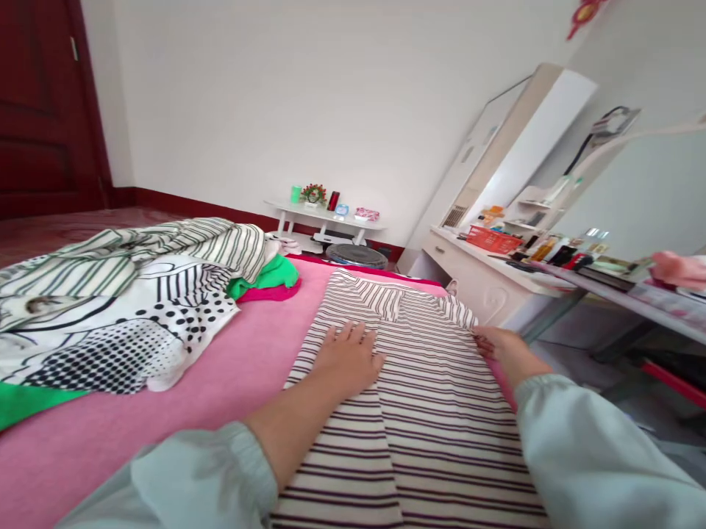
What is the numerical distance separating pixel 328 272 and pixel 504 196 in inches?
53.91

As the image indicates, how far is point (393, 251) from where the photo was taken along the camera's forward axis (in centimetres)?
235.1

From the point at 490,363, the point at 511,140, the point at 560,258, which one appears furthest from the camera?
the point at 511,140

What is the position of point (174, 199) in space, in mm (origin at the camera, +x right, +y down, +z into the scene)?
(-1984, -954, 2566)

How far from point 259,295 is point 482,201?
149.6 cm

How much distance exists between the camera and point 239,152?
6.144 ft

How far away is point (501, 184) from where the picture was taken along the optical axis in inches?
52.43

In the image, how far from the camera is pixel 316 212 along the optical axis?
1.94 meters

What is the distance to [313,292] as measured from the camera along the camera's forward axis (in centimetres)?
50.0

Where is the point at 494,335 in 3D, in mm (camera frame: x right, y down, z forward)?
(236, 157, 370)

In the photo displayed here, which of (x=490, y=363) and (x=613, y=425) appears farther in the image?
(x=490, y=363)

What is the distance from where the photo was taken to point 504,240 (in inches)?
36.17

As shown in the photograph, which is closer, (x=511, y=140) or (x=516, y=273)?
(x=516, y=273)

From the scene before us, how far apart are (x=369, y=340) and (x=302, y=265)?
35.1 centimetres

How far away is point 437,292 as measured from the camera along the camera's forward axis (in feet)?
2.16

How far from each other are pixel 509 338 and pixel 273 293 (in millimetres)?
429

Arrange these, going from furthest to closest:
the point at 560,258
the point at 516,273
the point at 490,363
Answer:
the point at 560,258, the point at 516,273, the point at 490,363

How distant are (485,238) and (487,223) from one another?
356 millimetres

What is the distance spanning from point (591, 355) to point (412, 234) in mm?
1526

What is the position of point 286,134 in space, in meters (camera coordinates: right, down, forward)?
(-0.531, -1.385, 1.820)

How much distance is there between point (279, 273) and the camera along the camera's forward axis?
1.659ft

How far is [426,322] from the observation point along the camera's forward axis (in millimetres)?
493

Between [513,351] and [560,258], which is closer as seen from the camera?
[513,351]
